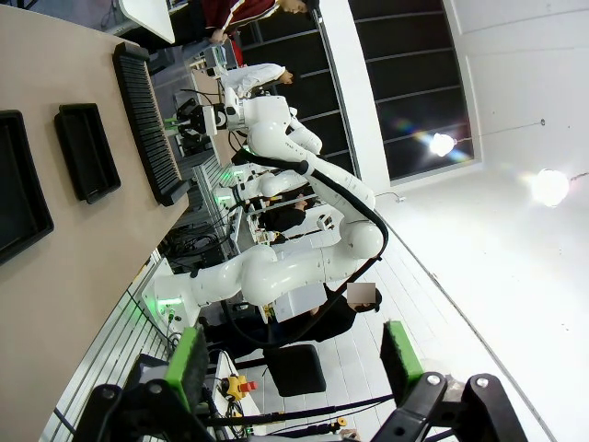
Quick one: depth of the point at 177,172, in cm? 102.3 cm
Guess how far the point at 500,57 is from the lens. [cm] 349.9 cm
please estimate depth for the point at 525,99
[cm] 334.8 cm
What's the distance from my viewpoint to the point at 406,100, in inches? 187.4 in
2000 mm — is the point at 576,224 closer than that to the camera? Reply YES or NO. NO
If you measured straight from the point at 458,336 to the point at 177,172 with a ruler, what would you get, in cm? 242.4 cm
